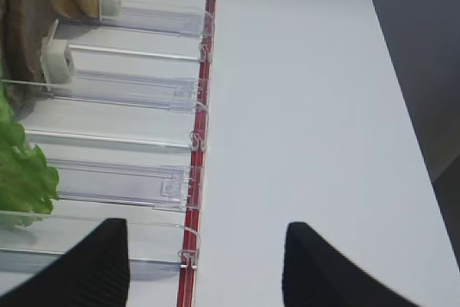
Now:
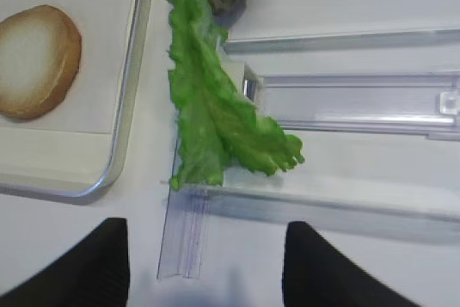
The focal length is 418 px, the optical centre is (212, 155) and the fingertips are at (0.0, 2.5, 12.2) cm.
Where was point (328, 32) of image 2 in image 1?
[93, 136]
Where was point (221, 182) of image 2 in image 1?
out of view
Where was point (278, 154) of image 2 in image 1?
[37, 199]
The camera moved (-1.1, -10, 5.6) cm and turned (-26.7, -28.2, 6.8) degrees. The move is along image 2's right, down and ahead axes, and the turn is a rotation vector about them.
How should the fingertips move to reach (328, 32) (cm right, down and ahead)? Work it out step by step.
Match in image 1: (93, 136)
Lens distortion: small
Corrected for the turn = (93, 136) rotated by (26.7, 28.2, -6.8) degrees = (290, -77)
Shift in y = -77 − 32 = -109 px
Pixels from centre = -77 − 155 = -232 px
Depth = (focal length × move down − pixels from centre × move ahead) ÷ shift = (418 × (-10) − (-232) × 5.6) ÷ (-109) = (-4180 − (-1299.2)) ÷ (-109) = -2880.8 ÷ (-109) = 26.4 cm
Right of the camera = (x − centre x) × depth ÷ focal length = (328 − 212) × 26.4 ÷ 418 = 7.3 cm
Down from the camera = (y − centre y) × depth ÷ focal length = (32 − 155) × 26.4 ÷ 418 = -7.8 cm
From the fingertips = (right, down, depth) − fingertips = (7.3, -7.8, 26.4) − (0.0, 2.5, 12.2) = (7.3, -10.3, 14.2) cm
Would closing now pinch that exact spot? no
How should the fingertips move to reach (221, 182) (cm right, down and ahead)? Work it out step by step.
Match in image 1: out of view, so can't triangulate
Depth by eye ≈ 25.1 cm
Right of the camera = (x − centre x) × depth ÷ focal length = (221 − 212) × 25.1 ÷ 418 = 0.5 cm
Down from the camera = (y − centre y) × depth ÷ focal length = (182 − 155) × 25.1 ÷ 418 = 1.6 cm
From the fingertips = (right, down, depth) − fingertips = (0.5, 1.6, 25.1) − (0.0, 2.5, 12.2) = (0.5, -0.9, 12.9) cm
Would closing now pinch that exact spot? no
